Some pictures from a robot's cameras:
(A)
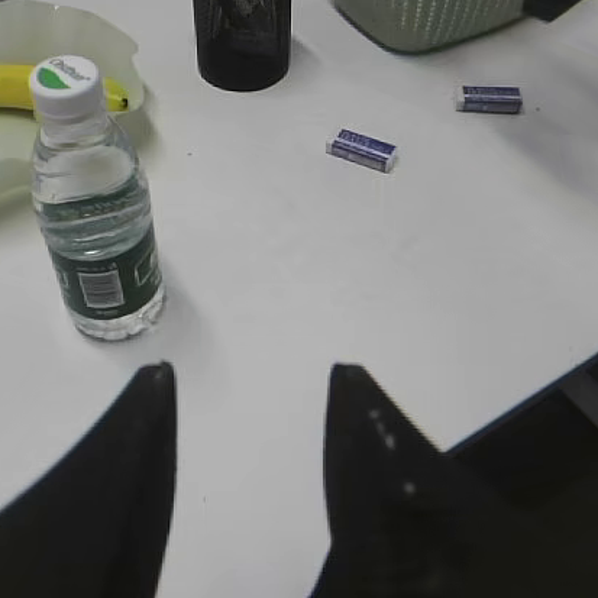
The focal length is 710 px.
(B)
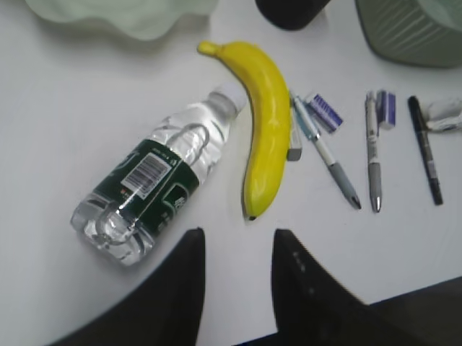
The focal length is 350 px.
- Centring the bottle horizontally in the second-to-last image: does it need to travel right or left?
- Right.
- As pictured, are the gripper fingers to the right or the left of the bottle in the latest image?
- Right.
